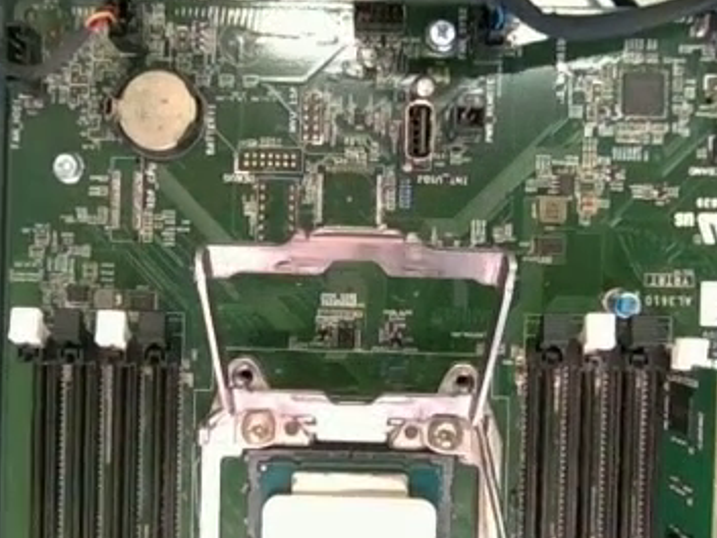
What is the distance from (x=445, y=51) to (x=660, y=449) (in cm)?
11.2

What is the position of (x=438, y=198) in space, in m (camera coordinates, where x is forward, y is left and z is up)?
(0.207, -0.020, 0.018)

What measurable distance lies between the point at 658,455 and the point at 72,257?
15.5cm

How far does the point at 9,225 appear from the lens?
0.205m

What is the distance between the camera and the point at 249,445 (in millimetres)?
199

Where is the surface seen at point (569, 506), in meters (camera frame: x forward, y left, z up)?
(0.202, -0.053, -0.059)

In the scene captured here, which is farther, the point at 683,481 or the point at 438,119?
the point at 438,119

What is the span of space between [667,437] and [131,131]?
0.151 m

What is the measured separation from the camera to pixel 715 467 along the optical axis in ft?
0.568

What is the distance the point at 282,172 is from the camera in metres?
0.206

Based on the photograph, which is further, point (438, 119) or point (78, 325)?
point (438, 119)

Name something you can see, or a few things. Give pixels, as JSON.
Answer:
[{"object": "cpu cover", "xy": [359, 257]}]

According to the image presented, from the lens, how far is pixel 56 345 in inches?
7.62

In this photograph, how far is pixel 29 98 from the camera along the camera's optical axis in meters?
0.206

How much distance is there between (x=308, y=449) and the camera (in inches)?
7.86

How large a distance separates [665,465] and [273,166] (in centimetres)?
12.1

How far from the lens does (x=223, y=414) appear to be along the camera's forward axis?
200 millimetres
